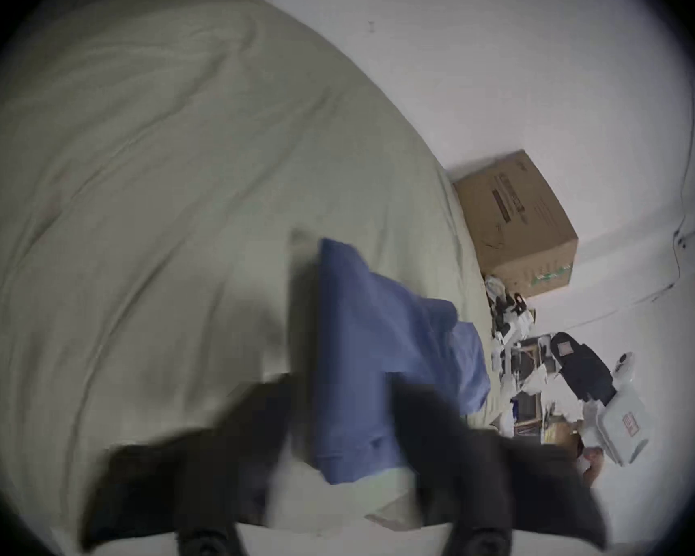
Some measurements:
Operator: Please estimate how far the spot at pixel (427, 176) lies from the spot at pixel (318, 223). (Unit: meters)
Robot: 0.595 m
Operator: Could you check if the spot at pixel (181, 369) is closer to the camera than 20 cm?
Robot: Yes
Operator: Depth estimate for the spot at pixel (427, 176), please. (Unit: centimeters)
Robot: 65.5 cm
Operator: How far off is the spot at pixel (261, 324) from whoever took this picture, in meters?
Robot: 0.135 m
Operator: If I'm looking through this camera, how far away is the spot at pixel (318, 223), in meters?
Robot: 0.203 m
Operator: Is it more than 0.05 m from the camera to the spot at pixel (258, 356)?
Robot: Yes
